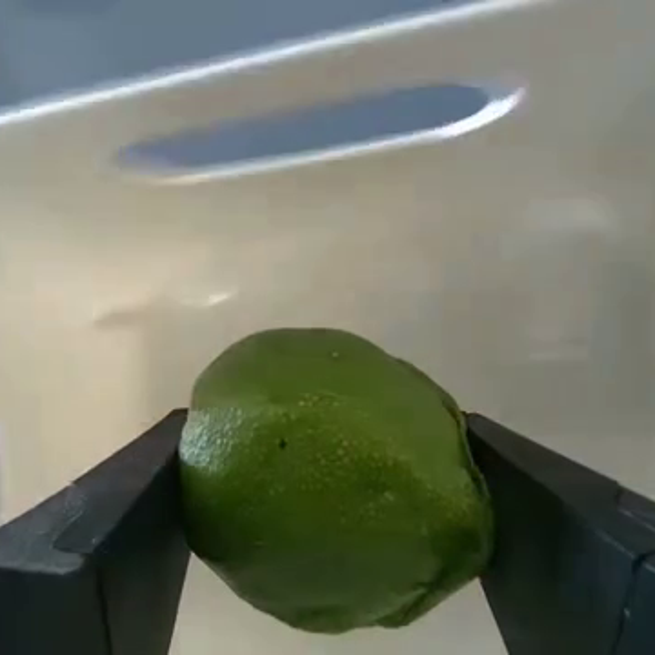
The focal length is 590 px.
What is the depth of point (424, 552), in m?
0.074
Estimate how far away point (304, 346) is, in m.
0.086
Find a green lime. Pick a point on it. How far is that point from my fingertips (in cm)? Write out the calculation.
Where the fingertips would meet: at (327, 436), depth ≈ 11.0 cm
Green lime: at (332, 477), depth ≈ 7.5 cm
Forward = object depth - fingertip depth = 7.5 - 11.0 = -3.5 cm
Right of the fingertips ≈ -0.3 cm
Down from the fingertips ≈ -0.1 cm
Distance = sqrt(forward^2 + right^2 + down^2) = sqrt((-3.5)^2 + (-0.3)^2 + (-0.1)^2) = 3.5 cm
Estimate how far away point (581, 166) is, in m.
0.133
